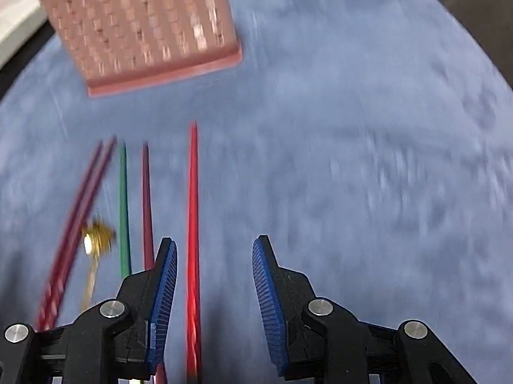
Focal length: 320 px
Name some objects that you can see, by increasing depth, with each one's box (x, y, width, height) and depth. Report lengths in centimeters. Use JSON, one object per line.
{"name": "red chopstick", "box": [36, 141, 67, 190], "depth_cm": 19.8}
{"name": "red chopstick", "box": [37, 136, 79, 195], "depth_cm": 20.4}
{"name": "gold spoon", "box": [80, 219, 36, 93], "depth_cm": 22.1}

